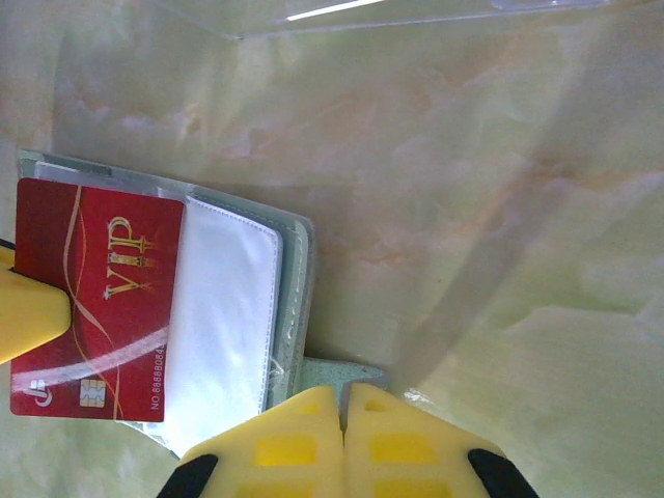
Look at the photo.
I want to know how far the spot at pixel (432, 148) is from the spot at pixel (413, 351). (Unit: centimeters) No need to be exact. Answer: 5
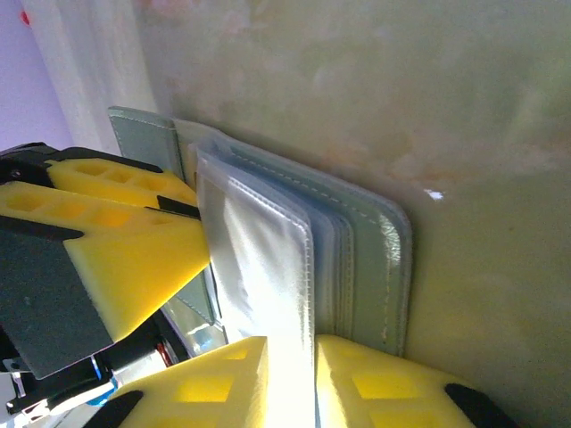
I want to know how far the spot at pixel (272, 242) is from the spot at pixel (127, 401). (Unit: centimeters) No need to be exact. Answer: 4
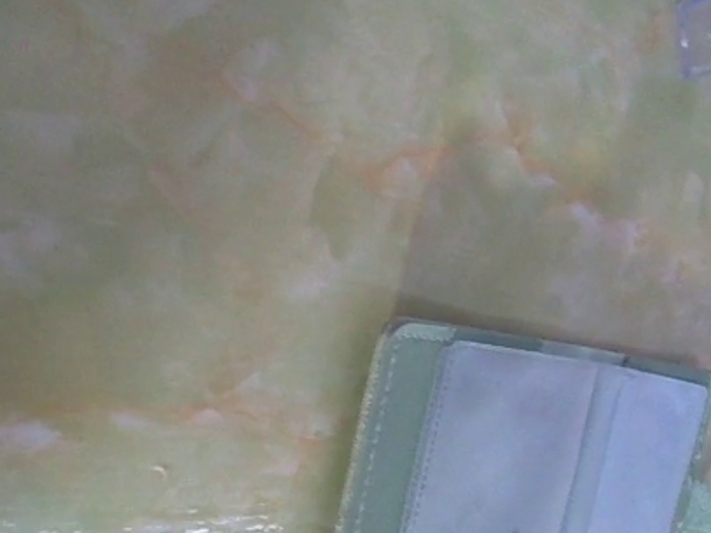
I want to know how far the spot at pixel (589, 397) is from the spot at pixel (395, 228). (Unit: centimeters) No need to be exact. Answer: 8
